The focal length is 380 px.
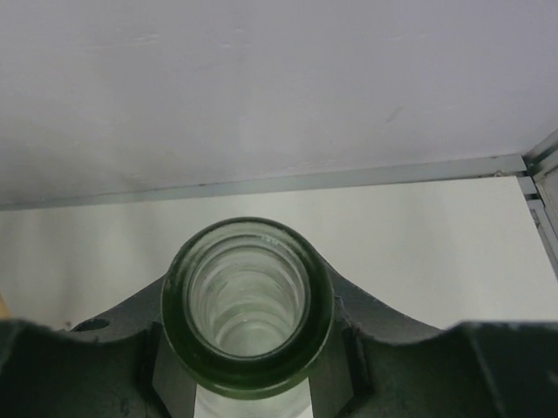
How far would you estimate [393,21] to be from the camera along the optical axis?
0.249 m

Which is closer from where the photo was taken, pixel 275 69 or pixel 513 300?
pixel 275 69

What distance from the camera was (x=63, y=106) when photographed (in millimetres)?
272

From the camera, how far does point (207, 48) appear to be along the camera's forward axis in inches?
9.65

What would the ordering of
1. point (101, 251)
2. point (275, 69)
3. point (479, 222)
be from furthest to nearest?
point (479, 222)
point (101, 251)
point (275, 69)

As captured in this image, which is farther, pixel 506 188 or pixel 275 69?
pixel 506 188

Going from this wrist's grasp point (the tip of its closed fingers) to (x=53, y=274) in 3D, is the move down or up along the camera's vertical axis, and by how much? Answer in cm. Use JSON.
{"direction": "down", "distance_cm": 4.6}

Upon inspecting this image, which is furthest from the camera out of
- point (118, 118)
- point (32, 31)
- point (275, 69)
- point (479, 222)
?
point (479, 222)

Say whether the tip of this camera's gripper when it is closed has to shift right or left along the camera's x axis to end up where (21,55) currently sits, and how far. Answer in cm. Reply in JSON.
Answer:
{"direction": "left", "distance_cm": 15.1}

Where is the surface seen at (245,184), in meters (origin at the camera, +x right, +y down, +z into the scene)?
(-0.037, -0.027, 0.408)

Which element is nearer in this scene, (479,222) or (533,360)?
(533,360)

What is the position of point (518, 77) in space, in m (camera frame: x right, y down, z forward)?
(0.200, -0.110, 0.326)

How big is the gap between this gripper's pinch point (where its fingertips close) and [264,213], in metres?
0.242

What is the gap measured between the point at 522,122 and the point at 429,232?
146 mm

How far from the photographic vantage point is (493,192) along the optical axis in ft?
1.386

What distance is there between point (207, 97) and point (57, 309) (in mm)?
239

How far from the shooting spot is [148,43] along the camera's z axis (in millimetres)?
233

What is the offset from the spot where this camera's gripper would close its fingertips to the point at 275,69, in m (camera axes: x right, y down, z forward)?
(0.008, -0.118, 0.122)

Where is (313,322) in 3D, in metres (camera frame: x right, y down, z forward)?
(0.008, 0.026, 0.085)

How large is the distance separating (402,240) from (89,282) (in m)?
0.311

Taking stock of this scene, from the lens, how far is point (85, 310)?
33.7 cm

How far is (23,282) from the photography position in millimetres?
342

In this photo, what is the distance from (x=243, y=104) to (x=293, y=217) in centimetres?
13.6

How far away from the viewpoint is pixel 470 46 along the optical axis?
0.927ft

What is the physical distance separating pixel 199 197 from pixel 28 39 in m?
0.211

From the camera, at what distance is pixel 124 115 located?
0.291m

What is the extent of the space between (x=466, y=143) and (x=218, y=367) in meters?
0.414
